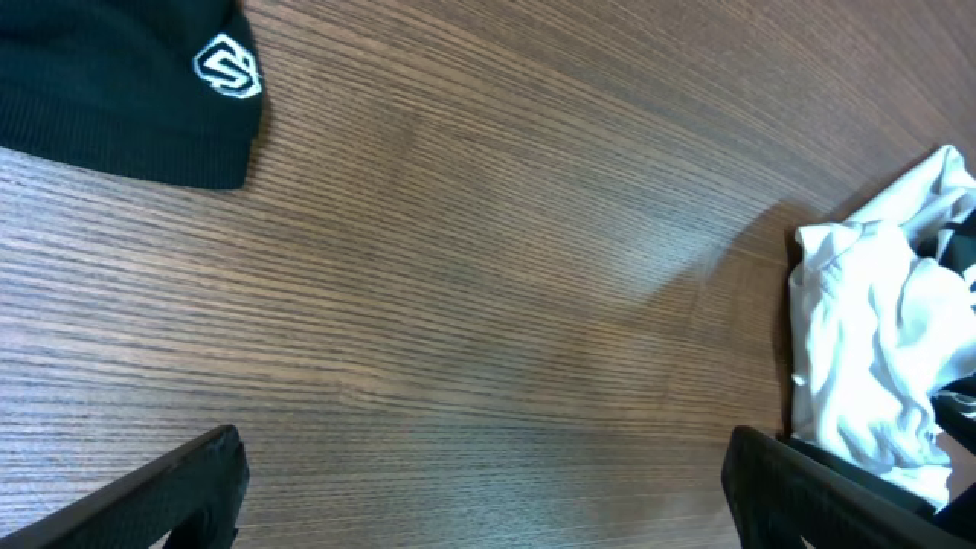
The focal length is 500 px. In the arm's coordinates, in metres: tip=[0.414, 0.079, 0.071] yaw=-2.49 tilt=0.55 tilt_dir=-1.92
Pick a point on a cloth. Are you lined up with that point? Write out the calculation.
Cloth: at (882, 319)
Spot straight below the gripper: (371, 335)
Offset right in the picture ≈ 0.263 m
Offset up in the picture ≈ -0.015 m (measured parallel to the ground, though from here the point appears above the landing spot)
Picture right, in the arm's axes = (cos(yaw), sin(yaw)) = (cos(-2.49), sin(-2.49)) = (-0.795, -0.606)
Picture up, in the arm's axes = (-sin(yaw), cos(yaw)) = (0.606, -0.795)
Move = offset right * picture right + offset up * picture up = 0.263 * (-0.795, -0.606) + (-0.015) * (0.606, -0.795) = (-0.218, -0.147) m
Target = tip + move = (0.414, 0.079) + (-0.218, -0.147) = (0.196, -0.068) m
Distance to move = sqrt((-0.218)^2 + (-0.147)^2) = 0.263 m
Lined up (within 0.02 m)? 0.263 >= 0.02, so no
